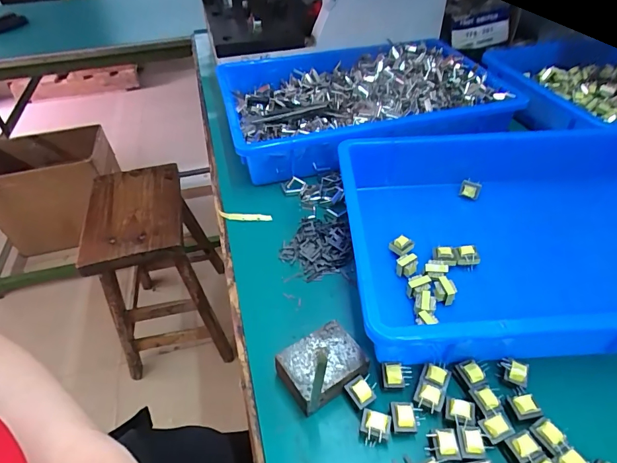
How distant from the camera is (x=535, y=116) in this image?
489 millimetres

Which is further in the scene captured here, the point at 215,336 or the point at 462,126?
the point at 215,336

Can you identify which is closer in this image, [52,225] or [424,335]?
[424,335]

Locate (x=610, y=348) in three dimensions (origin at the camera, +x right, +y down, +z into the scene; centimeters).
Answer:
(22.3, 8.7, 29.0)

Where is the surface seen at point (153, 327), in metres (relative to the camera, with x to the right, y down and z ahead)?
(-0.425, 0.263, 1.077)

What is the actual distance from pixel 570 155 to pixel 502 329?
0.872ft

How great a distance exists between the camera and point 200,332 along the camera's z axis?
1028mm

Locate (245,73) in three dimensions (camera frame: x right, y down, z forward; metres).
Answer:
(-0.098, -0.246, 0.611)

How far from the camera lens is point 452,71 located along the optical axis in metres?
0.542

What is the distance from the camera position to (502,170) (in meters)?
0.426

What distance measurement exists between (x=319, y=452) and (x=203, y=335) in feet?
2.709

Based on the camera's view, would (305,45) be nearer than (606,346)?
No

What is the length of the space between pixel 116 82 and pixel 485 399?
245.2 cm

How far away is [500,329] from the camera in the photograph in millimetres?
254

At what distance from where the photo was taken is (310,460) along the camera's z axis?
25.7 cm

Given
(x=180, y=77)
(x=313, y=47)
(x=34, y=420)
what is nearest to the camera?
(x=34, y=420)

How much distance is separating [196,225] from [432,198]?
83.1 centimetres

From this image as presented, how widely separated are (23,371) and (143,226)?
588mm

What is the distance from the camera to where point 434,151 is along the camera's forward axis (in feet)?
1.390

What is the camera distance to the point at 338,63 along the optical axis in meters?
0.601

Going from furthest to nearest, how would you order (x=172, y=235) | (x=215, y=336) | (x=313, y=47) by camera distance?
(x=215, y=336) → (x=172, y=235) → (x=313, y=47)

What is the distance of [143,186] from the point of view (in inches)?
35.55

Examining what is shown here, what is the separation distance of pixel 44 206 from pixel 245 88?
1.002m
